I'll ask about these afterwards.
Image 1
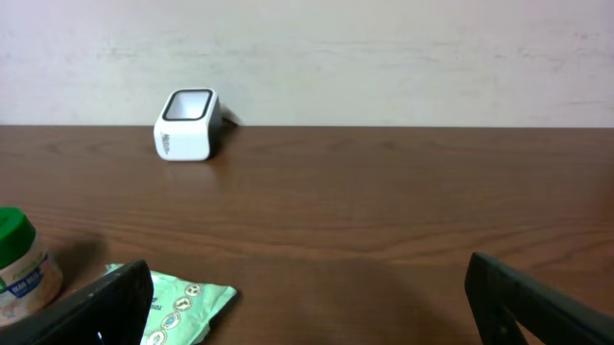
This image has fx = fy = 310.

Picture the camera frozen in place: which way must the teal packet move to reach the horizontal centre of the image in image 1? right
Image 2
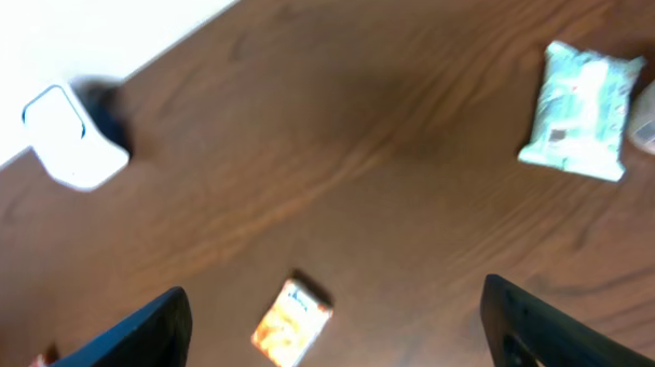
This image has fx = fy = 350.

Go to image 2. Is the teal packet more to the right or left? right
